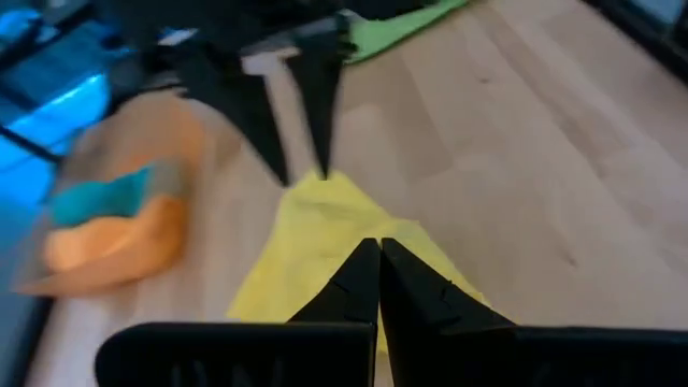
**Determine whether the spot at (663,45) is located at a distance greater than 70 cm from the camera. Write 1 for yes and 0 for no.**
0

**Determine whether the spot at (441,83) is located at a distance greater than 50 cm from the camera. Write 1 for yes and 0 for no.**
0

**Determine whether the spot at (670,338) is located at a distance greater than 8.3 cm from the camera. Write 1 for yes and 0 for no.**
0

**Determine whether the spot at (499,220) is located at a distance greater than 10 cm from the camera. Write 1 for yes and 0 for no.**
1

